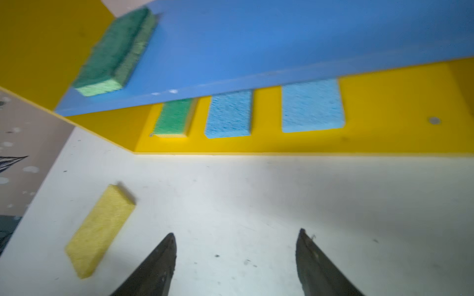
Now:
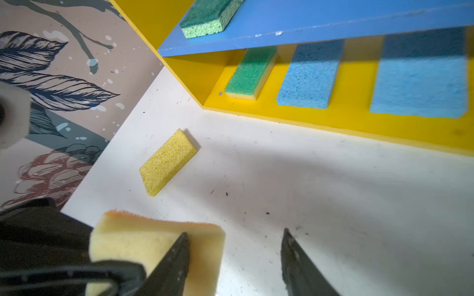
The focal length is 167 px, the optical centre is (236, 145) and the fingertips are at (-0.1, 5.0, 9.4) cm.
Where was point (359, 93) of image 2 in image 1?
[273, 116]
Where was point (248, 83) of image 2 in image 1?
[176, 121]
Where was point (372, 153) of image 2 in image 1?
[292, 168]
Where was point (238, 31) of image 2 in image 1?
[137, 88]
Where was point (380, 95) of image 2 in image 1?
[287, 117]
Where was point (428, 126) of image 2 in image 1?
[325, 137]
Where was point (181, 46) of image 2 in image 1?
[81, 105]
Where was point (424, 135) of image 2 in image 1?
[324, 145]
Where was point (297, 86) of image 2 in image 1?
[220, 118]
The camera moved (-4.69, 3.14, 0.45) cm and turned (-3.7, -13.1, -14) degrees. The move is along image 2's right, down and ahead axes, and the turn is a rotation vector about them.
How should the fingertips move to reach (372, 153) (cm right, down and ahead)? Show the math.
Same point in image 1: (292, 168)
Lens distortion: small
With the camera's turn undone = (292, 168) rotated by (3.7, 13.1, 14) degrees = (331, 178)
Shift in x = 331 - 372 = -41 px
Pixels from centre = 331 - 236 = 95 px
Depth = (focal length · move right - pixels from centre · move ahead) / shift = (167 · (-4.69) - 95 · 0.45) / (-41) = (-783.23 - 42.75) / (-41) = -825.98 / (-41) = 20.1 cm
Right of the camera = (x - centre x) · depth / focal length = (372 - 236) · 20.1 / 167 = 16.4 cm
Down from the camera = (y - centre y) · depth / focal length = (153 - 145) · 20.1 / 167 = 1.0 cm
From the fingertips = (right, down, depth) - fingertips = (16.4, 1.0, 20.1) - (-0.1, 5.0, 9.4) = (16.5, -4.0, 10.7) cm
Between the fingers? no
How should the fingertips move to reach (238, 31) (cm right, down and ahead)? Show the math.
Same point in image 1: (137, 88)
Lens distortion: small
With the camera's turn undone = (137, 88) rotated by (3.7, 13.1, 14) degrees = (197, 65)
Shift in x = 197 - 238 = -41 px
Pixels from centre = 197 - 236 = -39 px
Depth = (focal length · move right - pixels from centre · move ahead) / shift = (167 · (-4.69) - (-39) · 0.45) / (-41) = (-783.23 - (-17.55)) / (-41) = -765.68 / (-41) = 18.7 cm
Right of the camera ≈ 0.3 cm
Down from the camera ≈ -12.0 cm
From the fingertips = (right, down, depth) - fingertips = (0.3, -12.0, 18.7) - (-0.1, 5.0, 9.4) = (0.4, -17.0, 9.3) cm
Between the fingers? no
